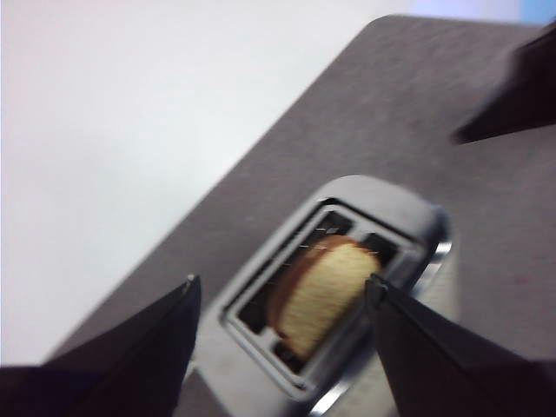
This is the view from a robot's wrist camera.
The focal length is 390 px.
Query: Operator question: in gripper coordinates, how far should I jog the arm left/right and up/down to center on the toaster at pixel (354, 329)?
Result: The in-plane displacement from the gripper axis to the toaster at pixel (354, 329) amounts to 2.3 inches right and 5.3 inches down.
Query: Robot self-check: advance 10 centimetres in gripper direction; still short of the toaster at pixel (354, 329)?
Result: yes
